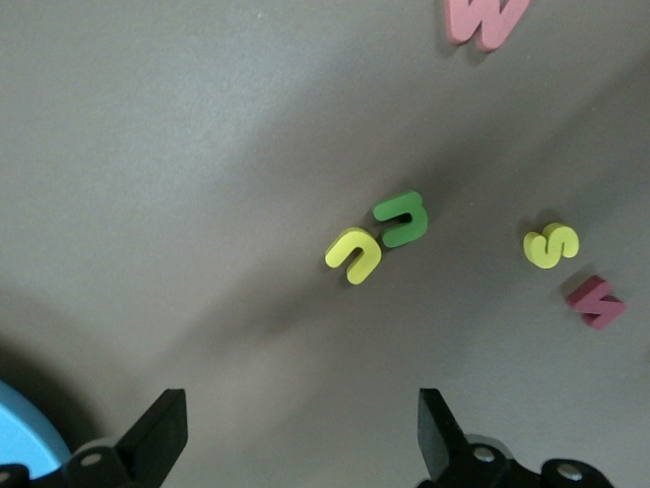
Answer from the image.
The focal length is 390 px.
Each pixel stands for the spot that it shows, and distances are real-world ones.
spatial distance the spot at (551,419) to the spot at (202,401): 210 mm
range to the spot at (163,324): 207 mm
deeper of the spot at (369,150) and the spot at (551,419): The spot at (551,419)
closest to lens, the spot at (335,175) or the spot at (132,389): The spot at (335,175)
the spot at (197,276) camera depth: 200 mm
